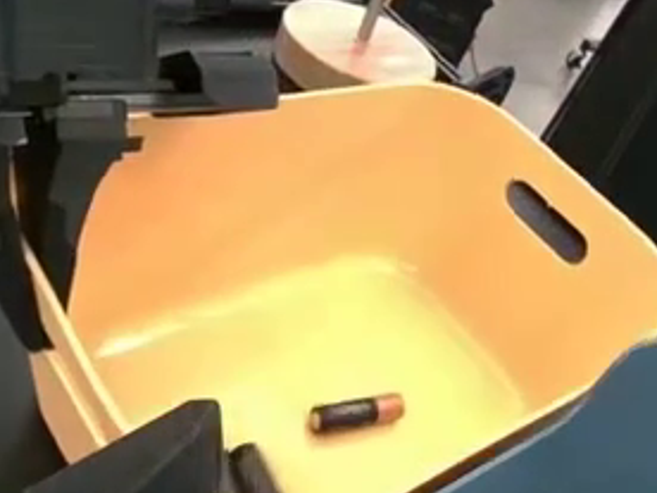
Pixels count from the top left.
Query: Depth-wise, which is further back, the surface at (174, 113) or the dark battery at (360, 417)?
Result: dark battery at (360, 417)
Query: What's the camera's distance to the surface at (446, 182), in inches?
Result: 18.8
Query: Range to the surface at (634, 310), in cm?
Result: 38.8
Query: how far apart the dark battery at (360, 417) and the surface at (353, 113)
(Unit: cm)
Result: 16.5
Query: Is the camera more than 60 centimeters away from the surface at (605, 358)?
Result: nope
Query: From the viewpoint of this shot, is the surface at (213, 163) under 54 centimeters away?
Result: yep
